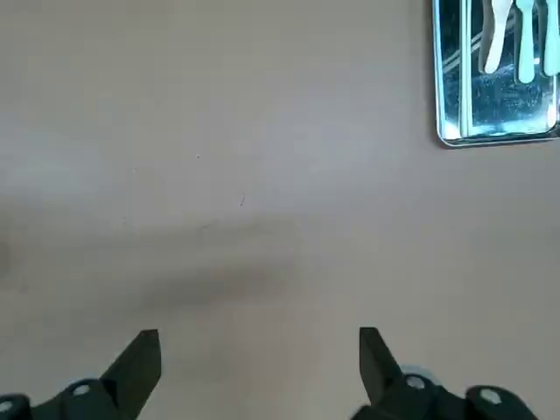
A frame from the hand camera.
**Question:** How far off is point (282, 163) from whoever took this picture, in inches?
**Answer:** 21.0 inches.

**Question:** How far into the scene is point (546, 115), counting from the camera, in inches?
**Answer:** 20.3 inches.

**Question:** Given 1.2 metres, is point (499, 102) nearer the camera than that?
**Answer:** Yes.

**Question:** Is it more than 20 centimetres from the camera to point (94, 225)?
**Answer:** Yes.

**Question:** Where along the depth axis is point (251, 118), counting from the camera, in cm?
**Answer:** 52.8 centimetres.

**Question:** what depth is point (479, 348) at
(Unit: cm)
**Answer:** 55.3 centimetres.

